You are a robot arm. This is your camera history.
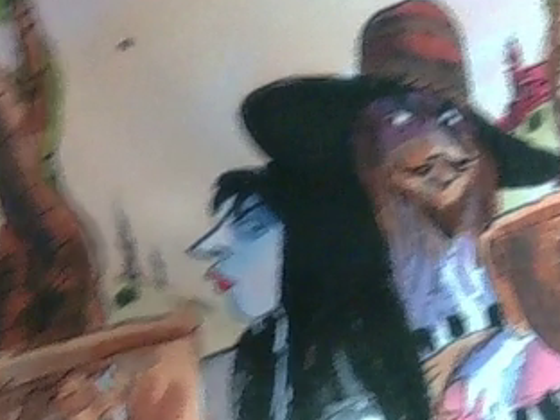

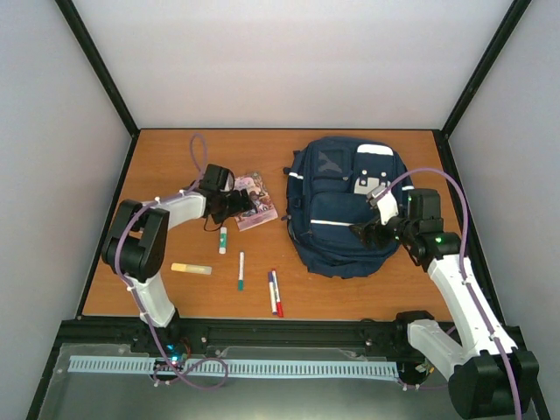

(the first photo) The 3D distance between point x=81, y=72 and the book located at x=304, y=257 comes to 45 millimeters.
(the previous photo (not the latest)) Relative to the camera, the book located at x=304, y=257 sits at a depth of 115 millimeters.
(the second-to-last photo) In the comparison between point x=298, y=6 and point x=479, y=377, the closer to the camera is point x=298, y=6.
